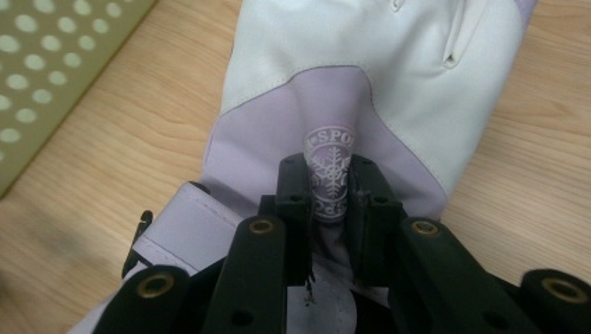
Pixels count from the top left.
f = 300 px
### Is the surface at (573, 17) located more distant from the camera compared to the surface at (338, 294)?
Yes

### Estimate the distance from the camera to the light wooden worktop seen at (105, 183). (Unit: inches)
7.4 inches

### Between the light wooden worktop seen at (105, 183) and the surface at (98, 68), what's the distance? (Unit: inches)
3.5 inches

### Pick the nearer of the surface at (296, 74) and the surface at (45, 253).
The surface at (296, 74)

